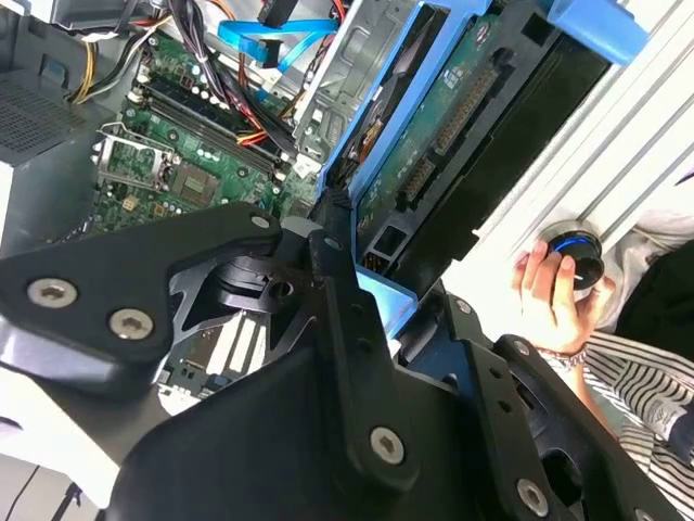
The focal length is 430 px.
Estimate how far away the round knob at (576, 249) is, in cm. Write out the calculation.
Real size ≈ 7.3 cm
Opposite edges: (556, 224), (599, 279)
Size in pixels = √((599 − 556)² + (279 − 224)²) = 70 px
Distance = focal length × real size ÷ size in pixels = 430 × 7.3 ÷ 70 = 44.8 cm
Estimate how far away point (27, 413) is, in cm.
6.2
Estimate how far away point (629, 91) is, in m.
0.41
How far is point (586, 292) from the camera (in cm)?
47.7
